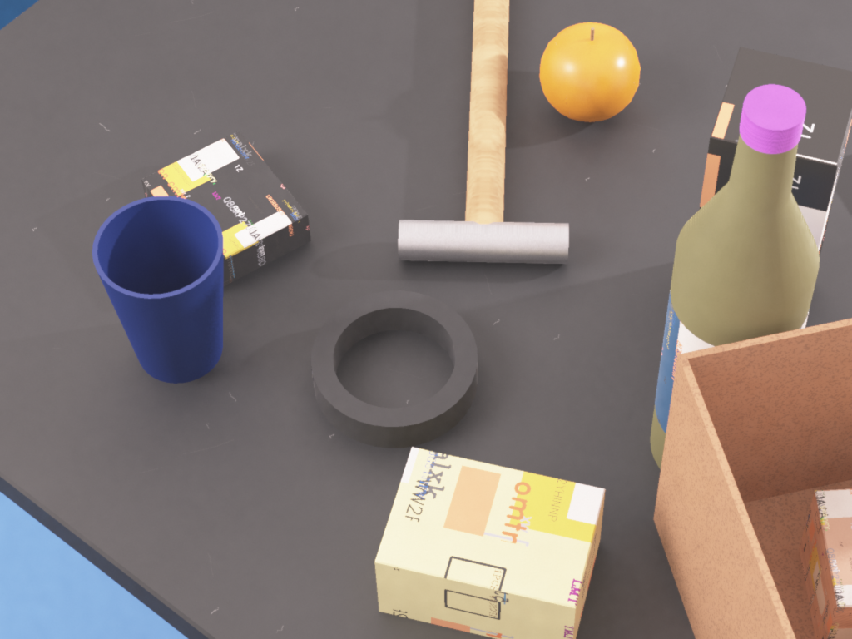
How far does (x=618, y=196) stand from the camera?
1.277m

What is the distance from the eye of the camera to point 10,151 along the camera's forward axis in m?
1.313

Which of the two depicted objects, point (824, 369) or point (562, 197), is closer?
point (824, 369)

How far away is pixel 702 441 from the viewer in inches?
38.45

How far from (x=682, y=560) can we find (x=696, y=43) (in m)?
0.441

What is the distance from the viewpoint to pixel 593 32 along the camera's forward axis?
1270mm

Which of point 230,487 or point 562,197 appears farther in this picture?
point 562,197

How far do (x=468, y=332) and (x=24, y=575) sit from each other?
1.043 meters

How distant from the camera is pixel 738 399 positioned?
1034 mm

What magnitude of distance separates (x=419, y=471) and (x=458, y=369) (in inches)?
4.08

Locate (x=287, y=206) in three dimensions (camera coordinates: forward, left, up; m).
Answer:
(1.240, 0.091, 0.074)

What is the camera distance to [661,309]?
4.003 ft

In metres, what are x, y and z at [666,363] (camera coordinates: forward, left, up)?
(1.073, -0.136, -0.025)

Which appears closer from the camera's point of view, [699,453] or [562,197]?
[699,453]

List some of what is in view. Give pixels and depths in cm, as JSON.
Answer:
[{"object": "cup", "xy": [162, 264], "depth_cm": 118.7}, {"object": "box", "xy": [237, 202], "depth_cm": 124.3}]

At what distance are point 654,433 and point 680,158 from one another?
23.9cm

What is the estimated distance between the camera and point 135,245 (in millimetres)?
1166

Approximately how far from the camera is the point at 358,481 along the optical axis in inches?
45.23
